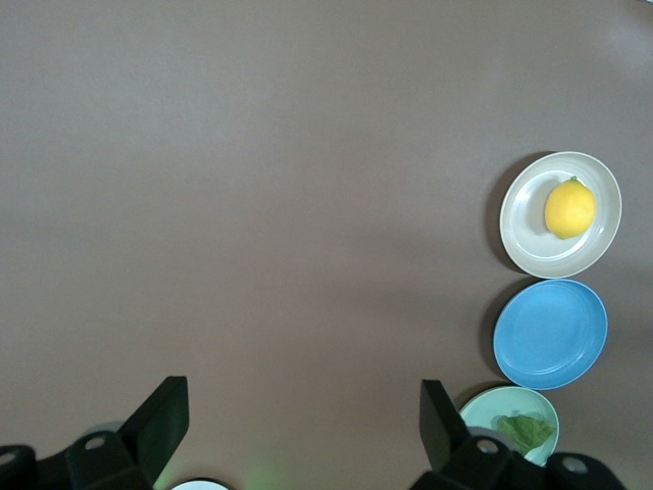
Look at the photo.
- If something struck the cream-white plate at pixel column 545, row 255 on its right as seen in the photo, would the cream-white plate at pixel column 545, row 255 move toward the edge or the middle of the frame?
- the middle
- Which would need a bigger patch of clear table to be put down, the lemon or the cream-white plate at pixel column 545, row 255?
- the cream-white plate
- Mirror this picture across its horizontal midline: is the lemon now left or right of centre?
- right
